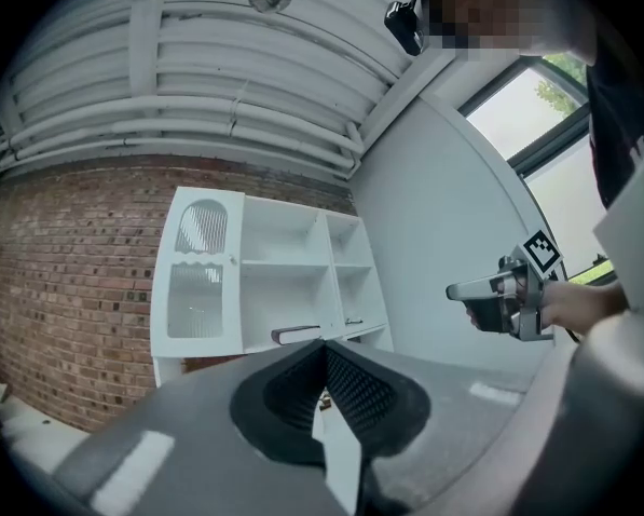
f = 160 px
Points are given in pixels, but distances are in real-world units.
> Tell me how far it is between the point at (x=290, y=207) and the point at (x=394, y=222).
75.4 centimetres
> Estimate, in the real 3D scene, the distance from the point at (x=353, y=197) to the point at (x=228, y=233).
125.8 centimetres
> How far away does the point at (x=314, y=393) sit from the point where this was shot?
9.0 centimetres
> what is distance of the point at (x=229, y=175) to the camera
100.0 centimetres
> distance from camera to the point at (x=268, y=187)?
111.7 centimetres
